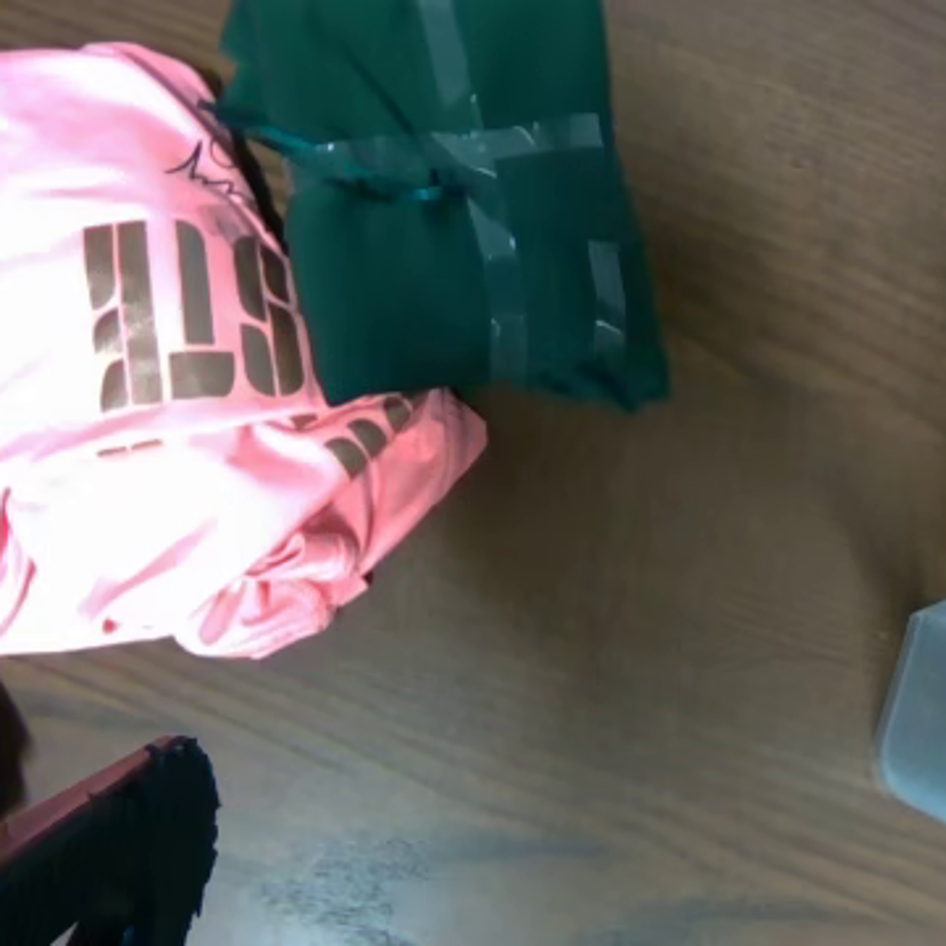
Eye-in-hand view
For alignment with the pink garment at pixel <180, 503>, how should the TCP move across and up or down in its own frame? 12.9 centimeters left; 5.0 centimeters down
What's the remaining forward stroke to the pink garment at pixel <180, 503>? 15.9 centimeters
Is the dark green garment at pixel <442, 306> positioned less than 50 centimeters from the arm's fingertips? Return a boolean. true
